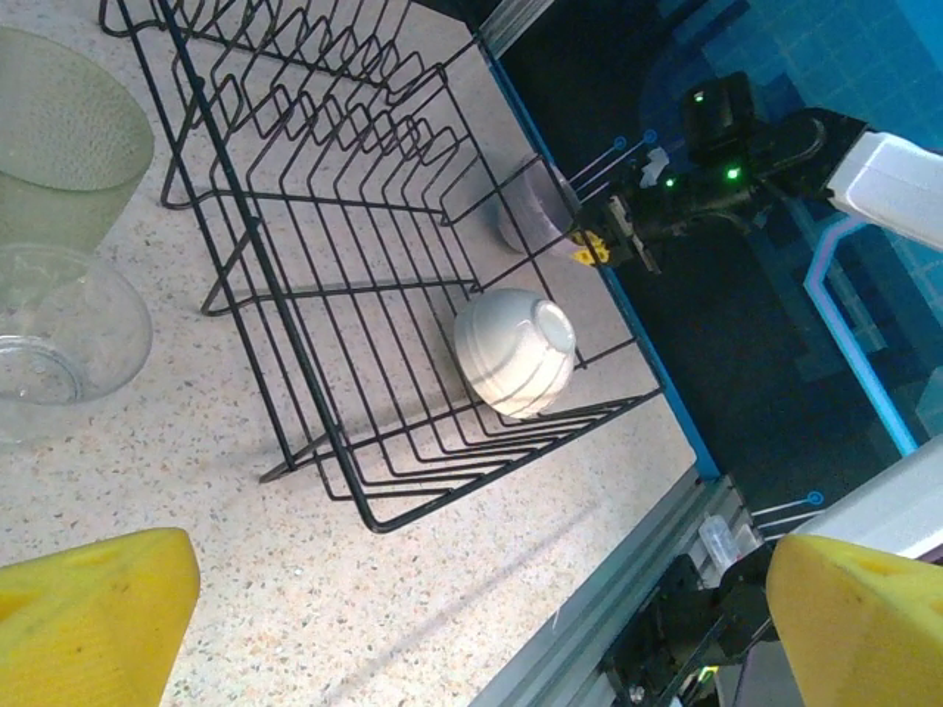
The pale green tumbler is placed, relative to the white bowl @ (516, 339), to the left in this shot.
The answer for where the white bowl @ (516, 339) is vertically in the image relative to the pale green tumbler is down.
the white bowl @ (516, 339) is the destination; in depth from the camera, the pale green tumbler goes farther
